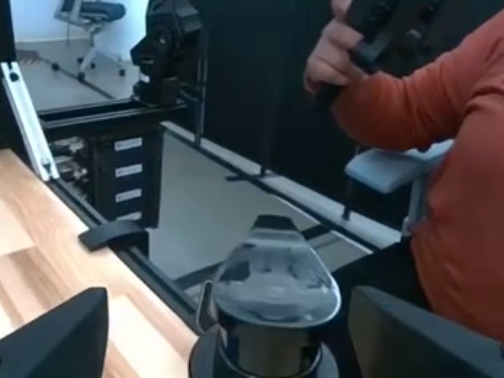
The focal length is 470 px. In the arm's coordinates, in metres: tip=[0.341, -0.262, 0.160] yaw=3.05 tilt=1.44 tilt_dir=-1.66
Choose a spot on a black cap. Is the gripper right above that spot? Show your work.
Black cap: at (266, 333)
Spot straight below the gripper: (232, 311)
Offset right in the image ~ 0.003 m
Offset up in the image ~ -0.029 m
Image right, in the arm's axes = (cos(yaw), sin(yaw)) = (cos(3.05), sin(3.05)) = (-0.996, 0.091)
Image up, in the arm's axes = (-sin(yaw), cos(yaw)) = (-0.091, -0.996)
Move = offset right * image right + offset up * image up = 0.003 * (-0.996, 0.091) + (-0.029) * (-0.091, -0.996) = (0.000, 0.029) m
Target = tip + move = (0.341, -0.262) + (0.000, 0.029) = (0.341, -0.233) m
Length of the move = sqrt(0.000**2 + 0.029**2) = 0.029 m
Lined up (within 0.02 m)? 0.029 >= 0.02, so no
